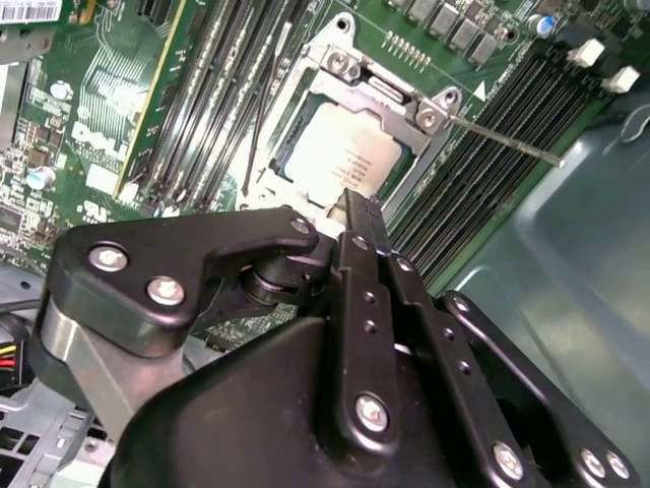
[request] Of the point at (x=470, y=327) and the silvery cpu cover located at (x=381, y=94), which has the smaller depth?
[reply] the point at (x=470, y=327)
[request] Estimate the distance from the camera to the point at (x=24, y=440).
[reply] 213 mm
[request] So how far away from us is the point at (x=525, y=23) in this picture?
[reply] 162 mm
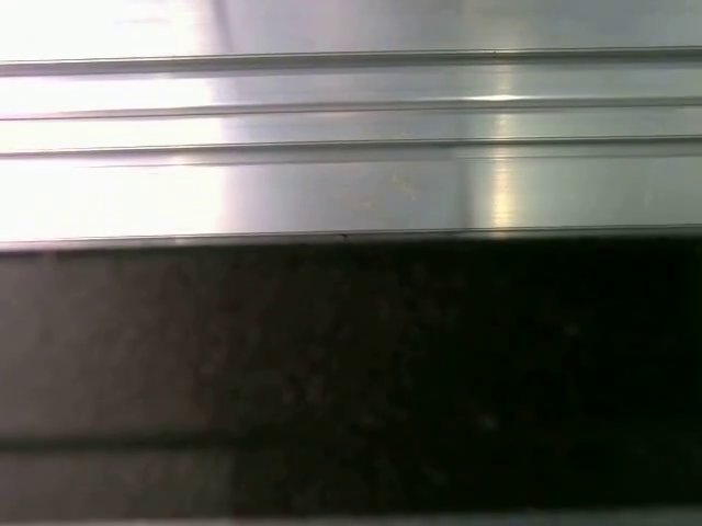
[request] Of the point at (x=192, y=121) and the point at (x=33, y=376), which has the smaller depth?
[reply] the point at (x=33, y=376)
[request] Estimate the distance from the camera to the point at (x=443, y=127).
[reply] 192 mm
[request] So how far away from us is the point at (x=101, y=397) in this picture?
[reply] 132 mm
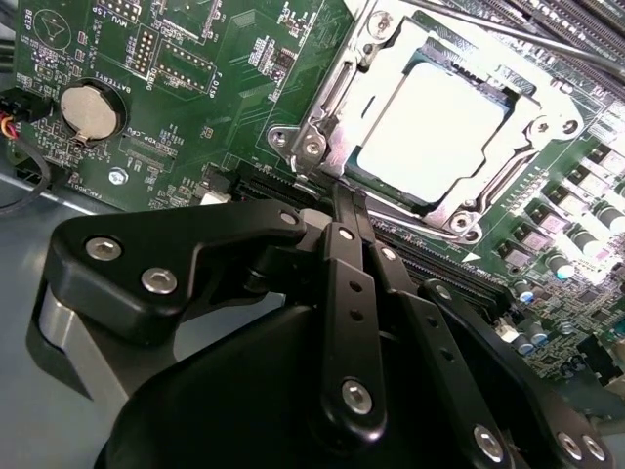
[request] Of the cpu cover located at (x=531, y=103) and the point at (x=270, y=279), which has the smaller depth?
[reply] the point at (x=270, y=279)
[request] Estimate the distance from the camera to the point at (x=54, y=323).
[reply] 71 mm
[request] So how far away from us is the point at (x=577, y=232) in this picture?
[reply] 168 mm
